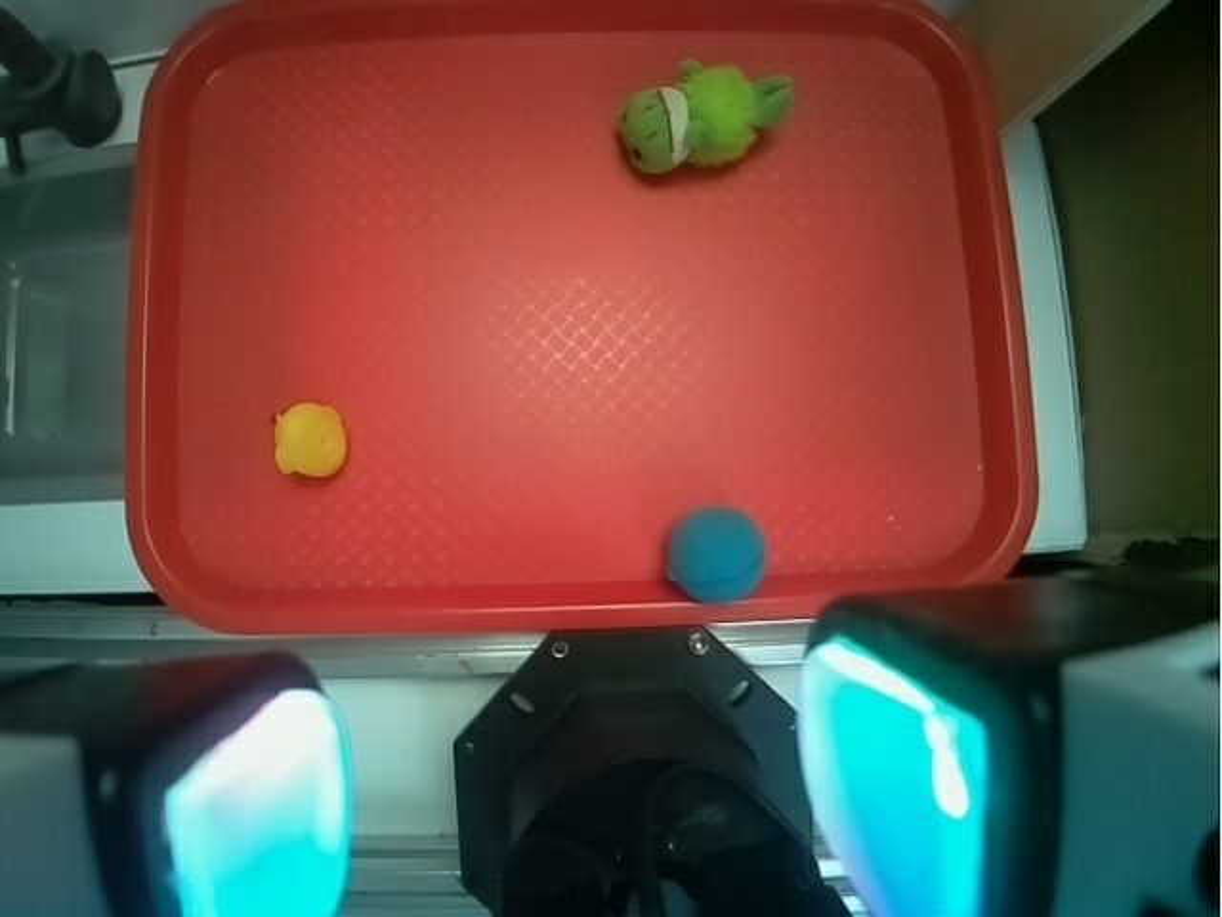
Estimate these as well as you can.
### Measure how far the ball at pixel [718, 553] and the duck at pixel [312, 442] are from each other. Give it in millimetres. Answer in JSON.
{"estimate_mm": 178}

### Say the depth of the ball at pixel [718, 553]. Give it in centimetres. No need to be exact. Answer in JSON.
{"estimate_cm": 26}

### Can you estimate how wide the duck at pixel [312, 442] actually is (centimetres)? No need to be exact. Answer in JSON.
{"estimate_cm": 3}

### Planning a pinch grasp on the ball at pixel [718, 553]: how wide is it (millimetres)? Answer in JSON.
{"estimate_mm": 40}

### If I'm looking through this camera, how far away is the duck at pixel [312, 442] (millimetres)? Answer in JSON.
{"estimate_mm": 268}

